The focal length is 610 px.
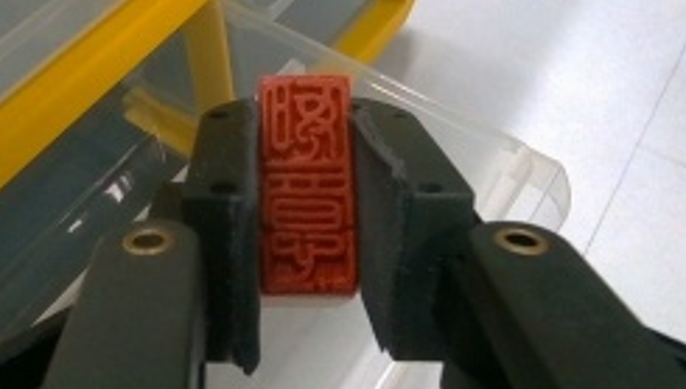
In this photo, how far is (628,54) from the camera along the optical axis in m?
0.322

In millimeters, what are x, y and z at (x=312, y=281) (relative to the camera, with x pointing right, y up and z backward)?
(-6, -15, -105)

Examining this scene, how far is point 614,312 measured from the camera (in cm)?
7.1

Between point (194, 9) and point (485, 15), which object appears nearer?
point (194, 9)

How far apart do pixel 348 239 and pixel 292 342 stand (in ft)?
0.416

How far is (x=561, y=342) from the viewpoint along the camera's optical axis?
65 mm

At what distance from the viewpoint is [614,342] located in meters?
0.066

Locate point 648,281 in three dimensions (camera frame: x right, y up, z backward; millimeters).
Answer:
(116, -34, -250)

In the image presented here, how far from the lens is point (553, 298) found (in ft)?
0.238

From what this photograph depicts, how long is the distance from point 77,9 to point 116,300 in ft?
0.315

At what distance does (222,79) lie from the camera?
199mm

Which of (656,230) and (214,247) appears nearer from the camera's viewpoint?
(214,247)

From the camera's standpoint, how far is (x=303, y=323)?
0.745 feet

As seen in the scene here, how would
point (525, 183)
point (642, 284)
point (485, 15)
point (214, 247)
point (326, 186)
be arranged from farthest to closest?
1. point (485, 15)
2. point (642, 284)
3. point (525, 183)
4. point (326, 186)
5. point (214, 247)

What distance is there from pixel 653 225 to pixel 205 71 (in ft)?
0.627

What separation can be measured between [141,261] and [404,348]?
4.3cm

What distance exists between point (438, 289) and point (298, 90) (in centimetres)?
4.6

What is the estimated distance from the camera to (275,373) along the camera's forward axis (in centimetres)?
21.6

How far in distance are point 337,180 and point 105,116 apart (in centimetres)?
18.4

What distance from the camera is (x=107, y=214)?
0.810ft

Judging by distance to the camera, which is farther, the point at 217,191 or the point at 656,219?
the point at 656,219

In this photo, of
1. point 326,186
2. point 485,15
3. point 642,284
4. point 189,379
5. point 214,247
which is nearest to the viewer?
point 189,379

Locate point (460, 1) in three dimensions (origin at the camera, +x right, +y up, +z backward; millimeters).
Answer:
(61, 103, -338)
